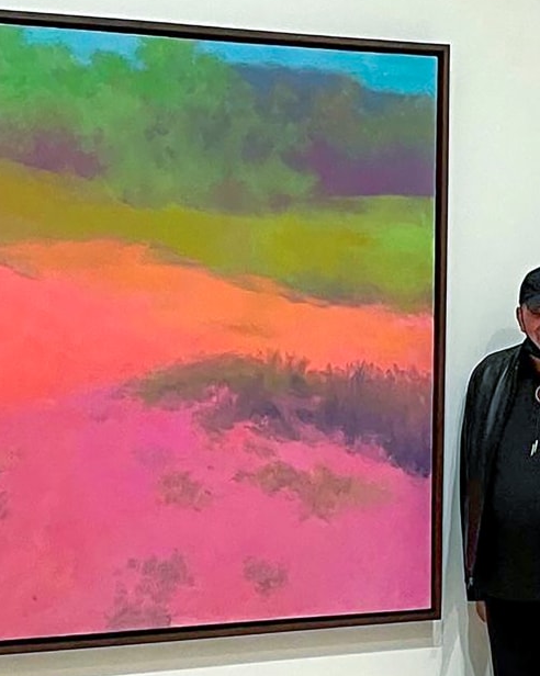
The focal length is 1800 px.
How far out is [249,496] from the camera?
12.8 ft

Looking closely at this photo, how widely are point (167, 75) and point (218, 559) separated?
1.03 meters

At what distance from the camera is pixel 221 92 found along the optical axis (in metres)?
3.85

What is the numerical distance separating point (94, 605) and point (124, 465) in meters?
0.30

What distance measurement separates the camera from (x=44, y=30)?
367 cm

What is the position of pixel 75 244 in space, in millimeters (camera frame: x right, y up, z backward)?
(-400, 192, -3705)

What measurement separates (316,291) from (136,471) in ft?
1.89

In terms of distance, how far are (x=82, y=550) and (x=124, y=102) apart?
3.06 feet

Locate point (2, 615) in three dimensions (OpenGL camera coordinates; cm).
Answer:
(-54, -56, -364)

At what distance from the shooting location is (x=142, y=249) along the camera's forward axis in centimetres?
378

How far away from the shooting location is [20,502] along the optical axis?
3652 millimetres

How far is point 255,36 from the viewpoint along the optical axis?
387 centimetres

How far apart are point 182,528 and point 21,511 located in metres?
0.37

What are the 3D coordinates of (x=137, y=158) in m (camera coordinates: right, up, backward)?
(-0.28, 0.37, -3.77)

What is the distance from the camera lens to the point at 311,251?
156 inches

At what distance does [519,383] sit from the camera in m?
4.02

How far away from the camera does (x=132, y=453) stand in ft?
12.3

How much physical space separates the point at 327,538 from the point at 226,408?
38cm
